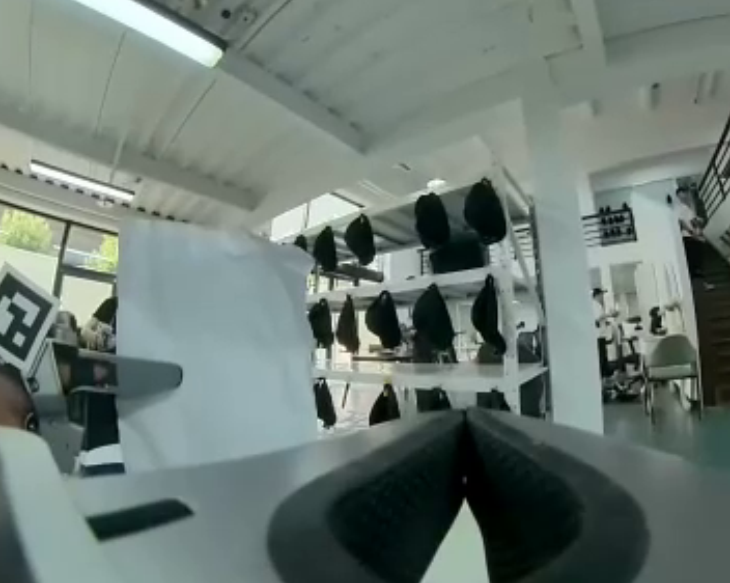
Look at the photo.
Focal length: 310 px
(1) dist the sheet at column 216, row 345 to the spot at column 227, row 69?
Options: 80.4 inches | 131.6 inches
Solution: 80.4 inches
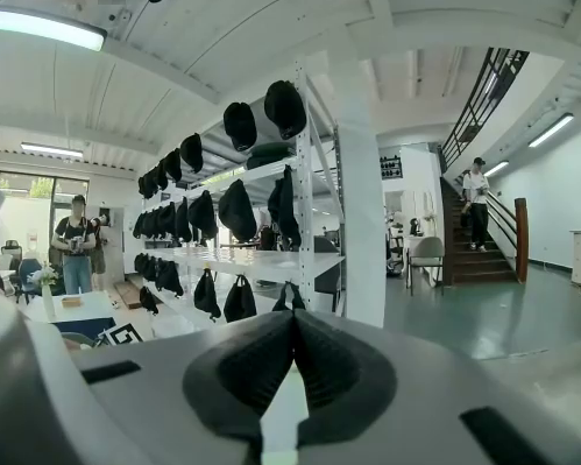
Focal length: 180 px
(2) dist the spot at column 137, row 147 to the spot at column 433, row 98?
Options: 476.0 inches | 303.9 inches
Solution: 303.9 inches
